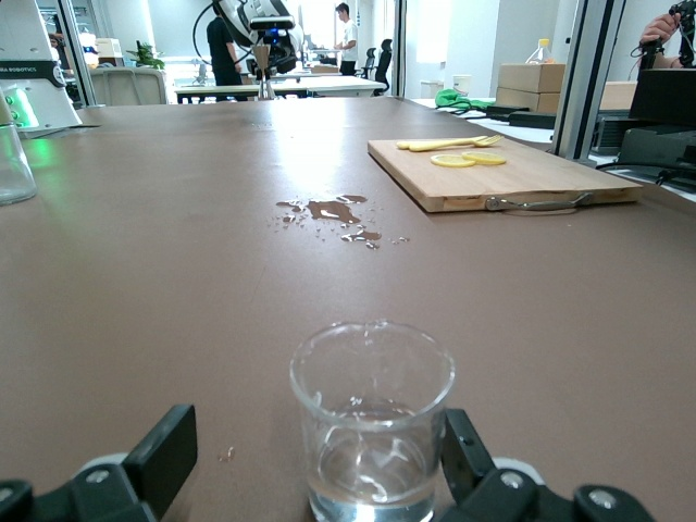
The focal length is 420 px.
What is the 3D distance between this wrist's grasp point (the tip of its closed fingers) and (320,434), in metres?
0.023

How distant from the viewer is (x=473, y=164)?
0.535 metres

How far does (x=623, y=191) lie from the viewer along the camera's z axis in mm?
440

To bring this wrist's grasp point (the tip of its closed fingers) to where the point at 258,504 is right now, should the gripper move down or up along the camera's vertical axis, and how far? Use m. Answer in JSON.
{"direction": "down", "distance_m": 0.025}

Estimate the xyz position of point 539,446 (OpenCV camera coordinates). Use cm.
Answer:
(7.6, 7.4, 16.8)

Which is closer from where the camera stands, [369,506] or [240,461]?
[369,506]

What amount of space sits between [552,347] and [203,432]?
0.589 ft

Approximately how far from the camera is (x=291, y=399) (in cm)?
19.4

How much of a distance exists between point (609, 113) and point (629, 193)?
365 mm

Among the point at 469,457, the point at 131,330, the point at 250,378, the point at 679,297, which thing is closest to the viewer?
the point at 469,457

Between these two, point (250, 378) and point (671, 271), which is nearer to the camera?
point (250, 378)

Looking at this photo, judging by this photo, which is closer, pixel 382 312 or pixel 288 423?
pixel 288 423

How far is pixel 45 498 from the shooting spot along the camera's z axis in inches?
4.01

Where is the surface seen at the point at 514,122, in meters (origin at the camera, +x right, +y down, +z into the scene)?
(0.396, -0.340, 1.010)

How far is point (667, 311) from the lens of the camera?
0.256 metres

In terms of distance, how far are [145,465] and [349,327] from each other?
0.422ft

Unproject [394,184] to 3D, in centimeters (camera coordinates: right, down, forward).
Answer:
(5.4, -9.8, 52.5)

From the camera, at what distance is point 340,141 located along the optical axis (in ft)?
2.613

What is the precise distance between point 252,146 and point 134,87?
2119 millimetres

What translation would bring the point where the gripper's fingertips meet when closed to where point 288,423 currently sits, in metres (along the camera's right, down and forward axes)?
(-0.016, 0.009, 0.017)

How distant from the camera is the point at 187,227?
396 millimetres

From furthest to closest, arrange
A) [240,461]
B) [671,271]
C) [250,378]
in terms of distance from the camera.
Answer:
[671,271] → [250,378] → [240,461]

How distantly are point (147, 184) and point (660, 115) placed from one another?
0.725m

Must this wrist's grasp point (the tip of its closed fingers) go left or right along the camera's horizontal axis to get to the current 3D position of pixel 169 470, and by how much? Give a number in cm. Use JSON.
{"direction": "left", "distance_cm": 4.4}

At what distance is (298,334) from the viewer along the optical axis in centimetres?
24.0

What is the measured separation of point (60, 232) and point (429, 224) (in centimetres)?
34.7

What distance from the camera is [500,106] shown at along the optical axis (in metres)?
1.140
